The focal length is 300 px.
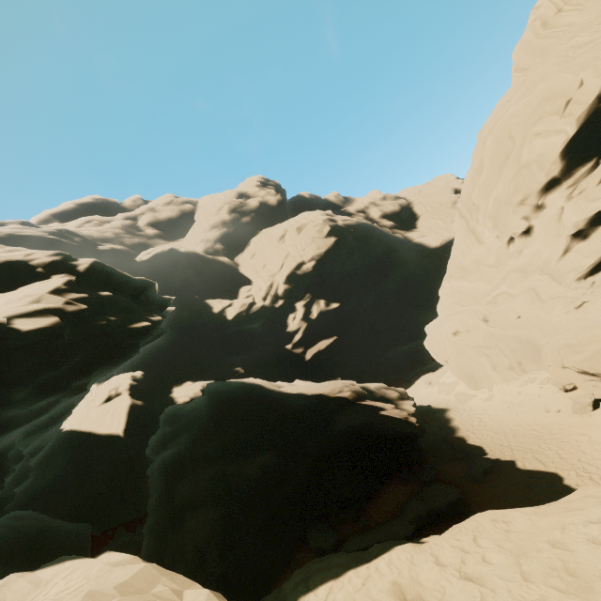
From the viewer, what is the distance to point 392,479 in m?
17.0

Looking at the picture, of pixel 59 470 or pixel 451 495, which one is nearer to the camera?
pixel 451 495

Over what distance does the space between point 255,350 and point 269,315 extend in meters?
8.72

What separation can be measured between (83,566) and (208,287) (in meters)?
62.1

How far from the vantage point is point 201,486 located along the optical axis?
54.9 feet

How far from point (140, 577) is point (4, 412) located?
8.67 metres

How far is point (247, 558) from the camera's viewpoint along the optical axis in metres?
14.2

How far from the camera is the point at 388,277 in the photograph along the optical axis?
6450 cm

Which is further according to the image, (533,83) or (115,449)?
(115,449)

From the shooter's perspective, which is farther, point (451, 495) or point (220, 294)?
point (220, 294)

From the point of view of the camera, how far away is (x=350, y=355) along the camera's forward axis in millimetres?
56844

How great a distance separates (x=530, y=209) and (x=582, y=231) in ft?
12.0

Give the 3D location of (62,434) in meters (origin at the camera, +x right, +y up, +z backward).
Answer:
(-26.59, -14.95, -33.56)

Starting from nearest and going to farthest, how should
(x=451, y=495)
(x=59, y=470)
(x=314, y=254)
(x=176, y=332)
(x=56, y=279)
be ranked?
(x=56, y=279), (x=451, y=495), (x=59, y=470), (x=176, y=332), (x=314, y=254)

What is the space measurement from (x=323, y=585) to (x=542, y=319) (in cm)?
2485

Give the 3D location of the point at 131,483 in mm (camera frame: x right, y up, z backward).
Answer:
(-16881, -18291, -30094)

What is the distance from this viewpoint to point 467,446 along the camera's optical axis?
64.8ft

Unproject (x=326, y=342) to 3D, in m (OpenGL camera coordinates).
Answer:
(4.68, -7.57, -54.44)

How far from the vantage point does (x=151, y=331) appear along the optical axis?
12.3 m

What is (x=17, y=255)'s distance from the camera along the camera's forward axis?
1458 cm

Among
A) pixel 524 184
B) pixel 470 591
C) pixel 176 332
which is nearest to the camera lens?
pixel 470 591

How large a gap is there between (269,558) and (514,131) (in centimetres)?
3289

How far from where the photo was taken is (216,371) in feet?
155
